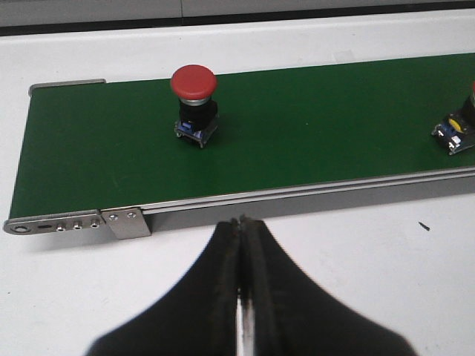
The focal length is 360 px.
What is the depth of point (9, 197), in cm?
39.0
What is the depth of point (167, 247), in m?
0.372
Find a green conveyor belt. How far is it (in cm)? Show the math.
Position in the image: (102, 148)
Opposite edges: (21, 153), (447, 112)
Apparent size = sqrt((447 - 21)**2 + (153 - 112)**2) = 428 px
Physical size ~ 42.6 cm
Distance from the camera = focal length * physical size / apparent size = 360 * 42.6 / 428 = 35.8 cm
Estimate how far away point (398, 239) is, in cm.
38.7
